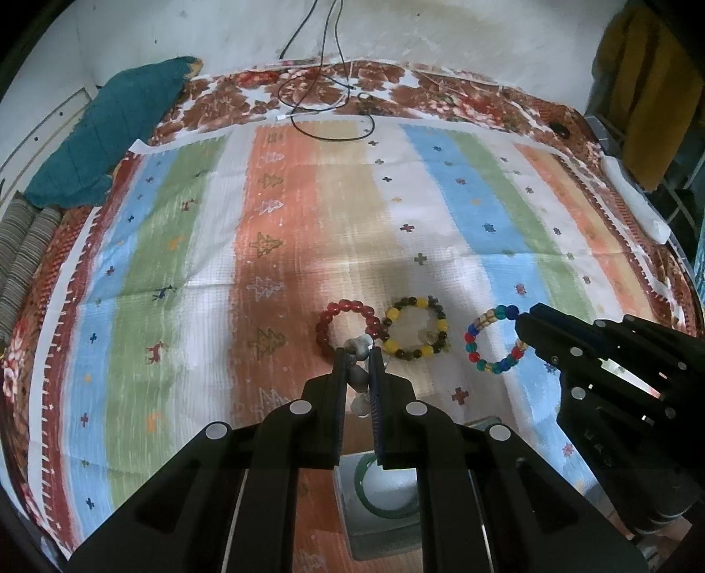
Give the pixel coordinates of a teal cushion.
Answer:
(106, 141)

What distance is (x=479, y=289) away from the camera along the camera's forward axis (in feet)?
1.057

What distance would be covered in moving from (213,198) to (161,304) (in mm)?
190

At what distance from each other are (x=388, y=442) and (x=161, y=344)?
0.296m

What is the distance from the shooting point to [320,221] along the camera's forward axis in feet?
1.173

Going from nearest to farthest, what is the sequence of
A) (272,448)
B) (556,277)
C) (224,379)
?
(272,448) → (224,379) → (556,277)

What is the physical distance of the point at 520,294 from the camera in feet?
1.069

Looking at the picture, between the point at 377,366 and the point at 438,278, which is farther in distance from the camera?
the point at 438,278

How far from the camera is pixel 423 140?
50.7 centimetres

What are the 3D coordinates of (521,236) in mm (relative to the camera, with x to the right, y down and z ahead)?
(275, -91, 386)

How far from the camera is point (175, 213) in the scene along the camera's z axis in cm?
34.9

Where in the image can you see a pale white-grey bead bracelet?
(359, 375)

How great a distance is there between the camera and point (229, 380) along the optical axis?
0.239 meters

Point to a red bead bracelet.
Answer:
[337, 326]

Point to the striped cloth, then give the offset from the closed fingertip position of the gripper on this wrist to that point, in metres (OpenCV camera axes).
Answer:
[441,221], offset (0.125, -0.138, 0.249)

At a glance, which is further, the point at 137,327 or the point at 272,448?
the point at 137,327

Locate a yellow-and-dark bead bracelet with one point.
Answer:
(414, 331)

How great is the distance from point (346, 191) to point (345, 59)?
63.3cm

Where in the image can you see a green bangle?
(366, 498)

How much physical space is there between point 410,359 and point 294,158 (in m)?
0.382

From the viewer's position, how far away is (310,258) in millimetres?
326

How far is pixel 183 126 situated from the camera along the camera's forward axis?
0.493m

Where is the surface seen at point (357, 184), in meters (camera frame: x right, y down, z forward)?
(0.000, -0.169, 0.405)
